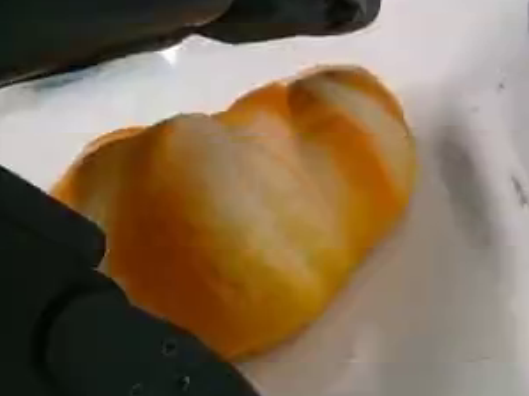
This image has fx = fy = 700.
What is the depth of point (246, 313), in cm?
14.8
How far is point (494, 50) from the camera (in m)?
0.225
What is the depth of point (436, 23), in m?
0.250
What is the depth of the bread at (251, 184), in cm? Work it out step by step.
Actual size ≈ 5.2 cm
Opposite edges: (204, 114), (331, 303)
Size in the image = √((331 - 204)² + (303 - 114)²) = 228 px
Distance = focal length × actual size / size in the image = 700 × 5.2 / 228 = 16.0 cm
